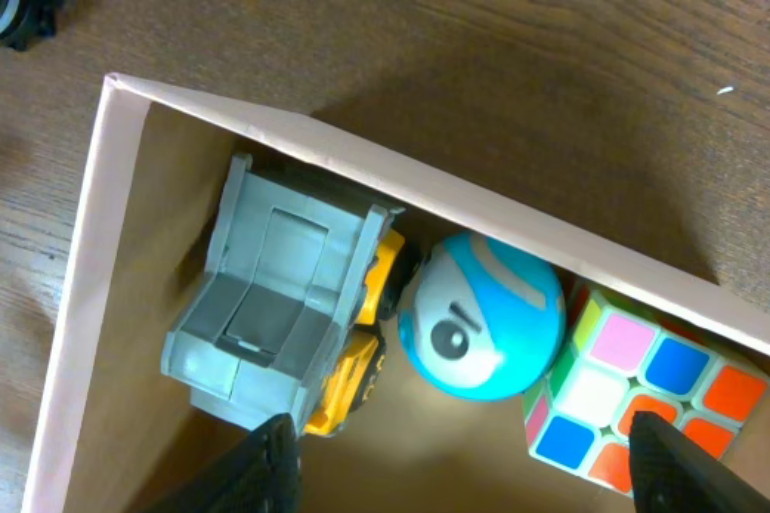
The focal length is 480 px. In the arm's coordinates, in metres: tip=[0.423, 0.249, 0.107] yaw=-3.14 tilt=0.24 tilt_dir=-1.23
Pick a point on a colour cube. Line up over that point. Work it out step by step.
Colour cube: pixel (637, 364)
Spot straight below the gripper: (466, 338)
Gap right in the image: about 0.053 m
Gap up in the image: about -0.005 m
Image right, in the arm's axes = (cos(yaw), sin(yaw)) = (cos(-3.14), sin(-3.14)) = (-1.000, -0.002)
Image up, in the arm's axes = (-sin(yaw), cos(yaw)) = (0.002, -1.000)
Move = gap right * image right + gap up * image up = 0.053 * (-1.000, -0.002) + (-0.005) * (0.002, -1.000) = (-0.053, 0.005) m
New position = tip + move = (0.423, 0.249) + (-0.053, 0.005) = (0.370, 0.254) m
Length of the move = sqrt((-0.053)^2 + 0.005^2) = 0.053 m
Lined up before the move (within 0.02 m)? 0.053 >= 0.02, so no
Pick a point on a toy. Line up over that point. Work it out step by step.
Toy: pixel (482, 320)
Spot straight below the gripper: (466, 338)
Gap right in the image: about 0.005 m
Gap up in the image: about 0.007 m
Image right, in the arm's axes = (cos(yaw), sin(yaw)) = (cos(-3.14), sin(-3.14)) = (-1.000, -0.002)
Image up, in the arm's axes = (-sin(yaw), cos(yaw)) = (0.002, -1.000)
Move = gap right * image right + gap up * image up = 0.005 * (-1.000, -0.002) + 0.007 * (0.002, -1.000) = (-0.005, -0.007) m
New position = tip + move = (0.423, 0.249) + (-0.005, -0.007) = (0.418, 0.242) m
Length of the move = sqrt((-0.005)^2 + (-0.007)^2) = 0.009 m
Lined up before the move (within 0.02 m)? 0.009 < 0.02, so yes
